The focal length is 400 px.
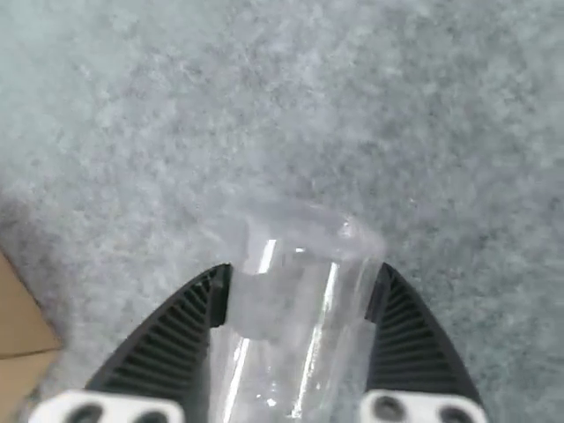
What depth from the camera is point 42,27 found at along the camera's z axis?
0.890 feet

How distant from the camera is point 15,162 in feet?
0.835

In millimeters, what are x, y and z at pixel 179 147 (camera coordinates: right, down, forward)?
(-56, -33, 201)

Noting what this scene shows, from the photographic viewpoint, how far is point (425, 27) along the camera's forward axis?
16.1 centimetres

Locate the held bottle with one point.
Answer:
[290, 300]

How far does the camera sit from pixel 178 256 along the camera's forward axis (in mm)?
189

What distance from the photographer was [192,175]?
195 mm

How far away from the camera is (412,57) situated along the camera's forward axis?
0.527 feet

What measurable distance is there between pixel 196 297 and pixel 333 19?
0.448 ft

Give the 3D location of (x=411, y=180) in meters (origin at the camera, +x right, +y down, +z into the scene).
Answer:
(0.046, -0.012, 0.152)

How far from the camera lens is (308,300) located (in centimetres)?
14.0

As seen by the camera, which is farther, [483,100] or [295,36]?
[295,36]

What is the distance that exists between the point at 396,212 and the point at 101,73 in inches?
7.57

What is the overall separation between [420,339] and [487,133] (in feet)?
0.282

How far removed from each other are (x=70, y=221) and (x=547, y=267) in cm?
22.7

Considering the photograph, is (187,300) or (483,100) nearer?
(187,300)

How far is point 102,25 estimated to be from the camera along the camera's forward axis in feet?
0.804

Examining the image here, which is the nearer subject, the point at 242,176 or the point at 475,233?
the point at 475,233
